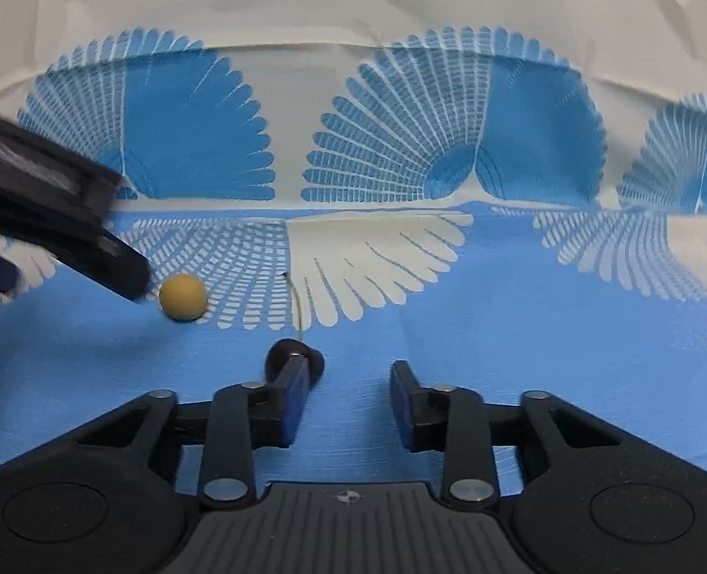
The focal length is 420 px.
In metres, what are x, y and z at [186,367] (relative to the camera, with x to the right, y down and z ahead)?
(-0.083, 0.040, 0.193)

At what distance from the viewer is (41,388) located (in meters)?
0.173

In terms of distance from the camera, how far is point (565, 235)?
28.6 cm

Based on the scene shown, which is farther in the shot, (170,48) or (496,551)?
(170,48)

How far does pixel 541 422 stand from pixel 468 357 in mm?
120

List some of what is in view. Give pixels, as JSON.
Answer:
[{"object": "dark cherry-like fruit", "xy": [292, 352]}]

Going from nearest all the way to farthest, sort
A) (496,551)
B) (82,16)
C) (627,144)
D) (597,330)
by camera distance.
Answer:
(496,551)
(597,330)
(82,16)
(627,144)

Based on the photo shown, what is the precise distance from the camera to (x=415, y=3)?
273mm

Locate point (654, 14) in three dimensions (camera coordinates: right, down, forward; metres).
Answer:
(0.301, -0.265, 0.264)

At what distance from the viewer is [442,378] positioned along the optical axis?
18.7 cm

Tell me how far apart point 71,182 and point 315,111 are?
234 mm

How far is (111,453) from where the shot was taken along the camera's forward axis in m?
0.062

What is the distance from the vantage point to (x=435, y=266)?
0.259m

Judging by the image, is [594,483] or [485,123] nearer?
[594,483]

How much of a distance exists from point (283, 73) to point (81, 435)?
29.7 cm

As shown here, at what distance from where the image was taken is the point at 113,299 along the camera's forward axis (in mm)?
237

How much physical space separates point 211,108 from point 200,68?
1.36 inches

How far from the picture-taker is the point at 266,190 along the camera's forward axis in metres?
0.328
